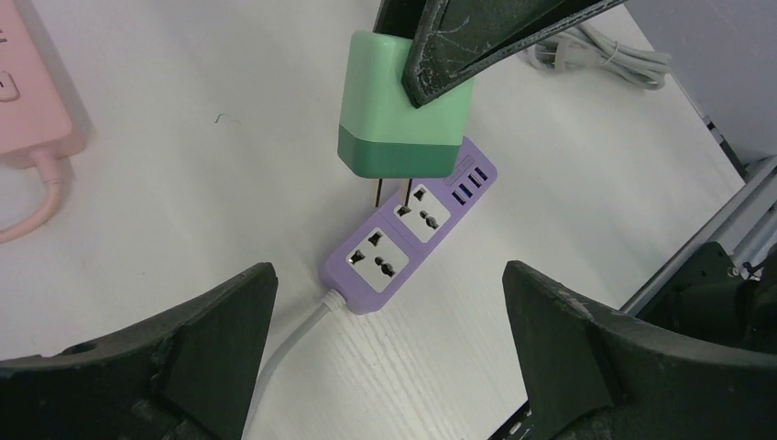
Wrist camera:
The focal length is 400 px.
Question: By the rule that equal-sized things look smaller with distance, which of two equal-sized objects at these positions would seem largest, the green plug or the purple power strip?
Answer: the green plug

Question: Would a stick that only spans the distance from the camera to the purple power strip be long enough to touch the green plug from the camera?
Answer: yes

